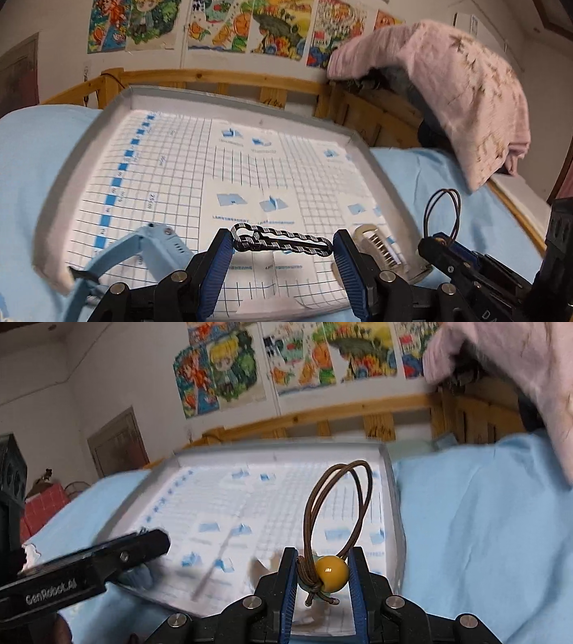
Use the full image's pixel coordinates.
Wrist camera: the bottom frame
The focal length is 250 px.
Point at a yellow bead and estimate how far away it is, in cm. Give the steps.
Position in the image: (331, 573)
Edges: (318, 576), (348, 570)
Size in the image = √((348 - 318)² + (576 - 570)²) = 31 px
Physical size ≈ 1.3 cm
Distance from the camera = focal length · physical size / size in the image = 250 · 1.3 / 31 = 10.5 cm
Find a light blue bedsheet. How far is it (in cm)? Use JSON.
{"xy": [500, 542], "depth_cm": 15.1}
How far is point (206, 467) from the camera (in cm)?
37.3
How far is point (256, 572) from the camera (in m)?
0.164
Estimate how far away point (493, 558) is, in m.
0.145
